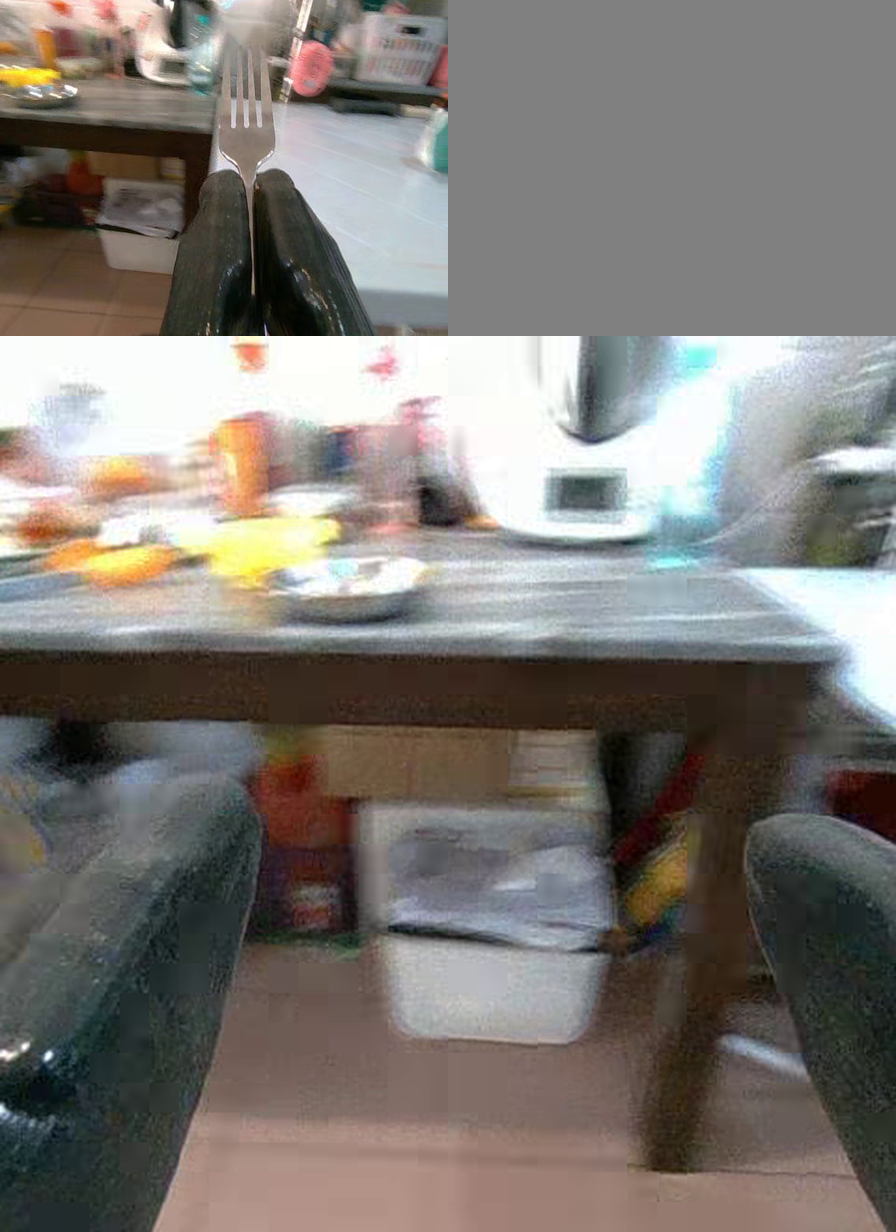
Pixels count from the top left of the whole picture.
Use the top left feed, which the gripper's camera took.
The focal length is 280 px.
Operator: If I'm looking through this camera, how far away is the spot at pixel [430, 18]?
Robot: The spot at pixel [430, 18] sits about 79 cm away.
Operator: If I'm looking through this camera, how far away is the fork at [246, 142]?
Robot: The fork at [246, 142] sits about 11 cm away.
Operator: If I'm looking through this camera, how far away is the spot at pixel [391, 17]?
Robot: The spot at pixel [391, 17] sits about 79 cm away.
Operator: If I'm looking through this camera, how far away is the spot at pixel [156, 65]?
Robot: The spot at pixel [156, 65] sits about 96 cm away.
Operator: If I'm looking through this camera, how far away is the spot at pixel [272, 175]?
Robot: The spot at pixel [272, 175] sits about 9 cm away.
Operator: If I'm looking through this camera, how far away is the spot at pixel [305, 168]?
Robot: The spot at pixel [305, 168] sits about 44 cm away.
